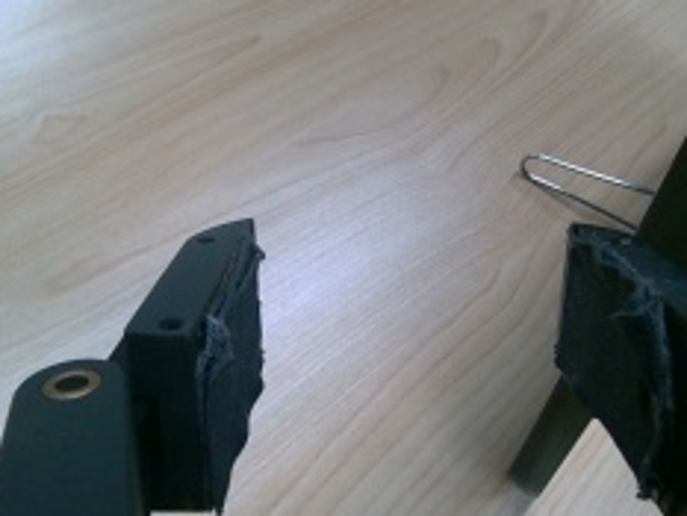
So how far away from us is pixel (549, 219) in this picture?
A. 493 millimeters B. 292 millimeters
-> B.
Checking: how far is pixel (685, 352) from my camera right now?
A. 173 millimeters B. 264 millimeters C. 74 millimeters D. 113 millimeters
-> C.
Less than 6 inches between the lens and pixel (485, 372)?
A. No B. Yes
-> A.
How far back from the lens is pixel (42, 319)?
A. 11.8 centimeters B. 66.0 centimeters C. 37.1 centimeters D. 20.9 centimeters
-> D.
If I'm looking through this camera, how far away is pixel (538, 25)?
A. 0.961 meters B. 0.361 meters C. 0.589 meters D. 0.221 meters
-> B.
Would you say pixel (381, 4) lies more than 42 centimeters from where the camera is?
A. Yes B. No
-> B.
